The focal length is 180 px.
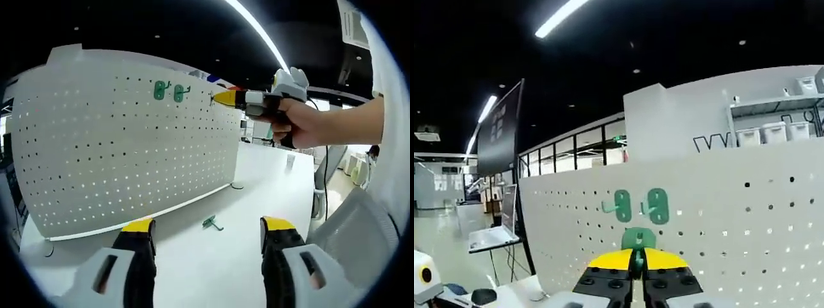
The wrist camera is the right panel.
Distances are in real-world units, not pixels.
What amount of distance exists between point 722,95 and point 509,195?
2.78 meters

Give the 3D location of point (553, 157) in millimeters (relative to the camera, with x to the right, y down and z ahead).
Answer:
(-1995, 71, 5194)

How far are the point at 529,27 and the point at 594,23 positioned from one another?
80.3cm

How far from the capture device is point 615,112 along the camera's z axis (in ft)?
12.63

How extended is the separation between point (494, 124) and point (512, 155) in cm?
31.4

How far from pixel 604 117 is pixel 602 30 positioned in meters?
2.32

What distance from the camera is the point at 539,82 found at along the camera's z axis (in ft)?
8.94

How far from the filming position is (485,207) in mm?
3663

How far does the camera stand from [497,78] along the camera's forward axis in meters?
2.27

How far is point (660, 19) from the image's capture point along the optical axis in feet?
5.39

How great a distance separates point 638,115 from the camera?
2930 millimetres

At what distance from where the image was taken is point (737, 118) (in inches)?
79.34

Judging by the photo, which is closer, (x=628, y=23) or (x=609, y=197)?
(x=609, y=197)

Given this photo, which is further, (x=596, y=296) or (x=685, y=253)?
(x=685, y=253)

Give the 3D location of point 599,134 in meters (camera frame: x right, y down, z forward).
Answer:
(-0.463, -0.463, 4.327)

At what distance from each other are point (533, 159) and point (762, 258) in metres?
6.48

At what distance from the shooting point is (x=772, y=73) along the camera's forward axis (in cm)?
174.3

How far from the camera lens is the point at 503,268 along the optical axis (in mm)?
1691

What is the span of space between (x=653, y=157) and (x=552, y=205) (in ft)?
7.92

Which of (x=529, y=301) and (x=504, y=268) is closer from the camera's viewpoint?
(x=529, y=301)

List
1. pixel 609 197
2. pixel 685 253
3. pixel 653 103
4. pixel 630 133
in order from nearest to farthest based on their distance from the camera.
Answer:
pixel 685 253, pixel 609 197, pixel 653 103, pixel 630 133

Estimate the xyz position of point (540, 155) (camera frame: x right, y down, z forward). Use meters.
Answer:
(-2.601, 0.041, 5.548)

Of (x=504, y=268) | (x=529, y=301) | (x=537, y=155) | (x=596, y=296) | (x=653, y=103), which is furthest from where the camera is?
(x=537, y=155)
